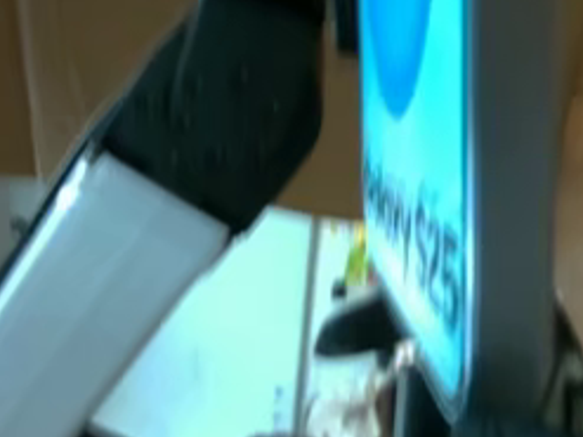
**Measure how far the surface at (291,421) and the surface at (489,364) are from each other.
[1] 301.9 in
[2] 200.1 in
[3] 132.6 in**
[3]

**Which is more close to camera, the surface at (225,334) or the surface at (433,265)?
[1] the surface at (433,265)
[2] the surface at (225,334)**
[1]

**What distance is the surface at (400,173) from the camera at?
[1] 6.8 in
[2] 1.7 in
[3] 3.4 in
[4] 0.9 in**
[3]

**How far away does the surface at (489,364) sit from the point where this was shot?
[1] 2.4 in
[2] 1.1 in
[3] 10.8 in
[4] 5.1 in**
[1]

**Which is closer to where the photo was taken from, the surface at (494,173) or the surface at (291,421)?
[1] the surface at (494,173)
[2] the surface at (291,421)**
[1]

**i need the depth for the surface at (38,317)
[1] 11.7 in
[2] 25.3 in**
[1]

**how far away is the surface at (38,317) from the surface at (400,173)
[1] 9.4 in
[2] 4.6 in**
[1]

